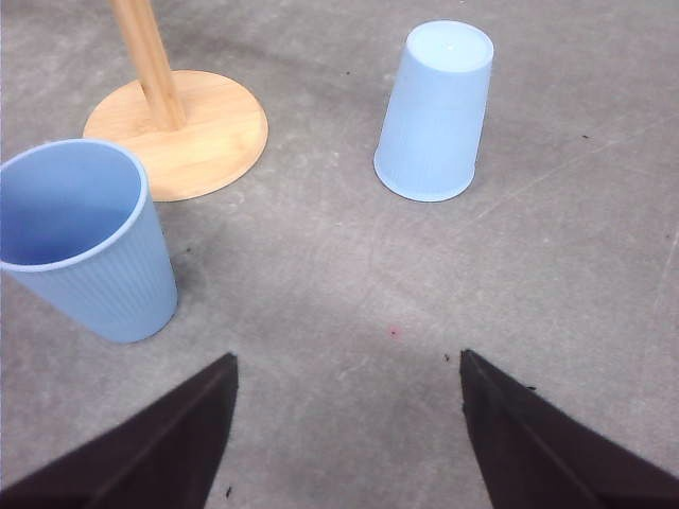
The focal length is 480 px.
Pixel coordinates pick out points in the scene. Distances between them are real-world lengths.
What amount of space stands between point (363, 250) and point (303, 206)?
0.061 m

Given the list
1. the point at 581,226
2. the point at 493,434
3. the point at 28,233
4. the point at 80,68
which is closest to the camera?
the point at 493,434

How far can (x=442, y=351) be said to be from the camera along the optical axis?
30.6 cm

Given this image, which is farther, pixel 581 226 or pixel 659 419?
pixel 581 226

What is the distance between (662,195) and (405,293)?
0.231 meters

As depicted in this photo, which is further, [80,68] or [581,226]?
[80,68]

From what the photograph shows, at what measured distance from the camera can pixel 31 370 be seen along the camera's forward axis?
11.54 inches

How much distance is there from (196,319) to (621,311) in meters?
0.284

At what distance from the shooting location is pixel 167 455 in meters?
0.084

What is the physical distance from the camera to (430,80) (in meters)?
0.304

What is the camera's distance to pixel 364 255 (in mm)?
347

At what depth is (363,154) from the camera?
1.326 feet

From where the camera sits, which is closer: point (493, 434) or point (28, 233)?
point (493, 434)

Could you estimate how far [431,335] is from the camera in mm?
312

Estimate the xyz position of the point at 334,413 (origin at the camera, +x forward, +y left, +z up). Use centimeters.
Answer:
(28.3, 0.8, -9.4)

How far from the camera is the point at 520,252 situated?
0.351m

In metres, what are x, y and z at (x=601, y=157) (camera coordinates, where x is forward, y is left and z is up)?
(0.408, -0.213, 0.081)

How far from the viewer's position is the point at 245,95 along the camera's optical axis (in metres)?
0.424

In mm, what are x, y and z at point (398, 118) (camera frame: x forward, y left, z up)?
(343, -35, 96)

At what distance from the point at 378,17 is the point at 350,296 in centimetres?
34.7

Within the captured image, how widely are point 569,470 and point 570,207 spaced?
0.340 m

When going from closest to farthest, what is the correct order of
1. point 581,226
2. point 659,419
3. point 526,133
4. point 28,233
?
point 28,233
point 659,419
point 581,226
point 526,133

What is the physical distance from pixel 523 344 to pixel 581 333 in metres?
0.041
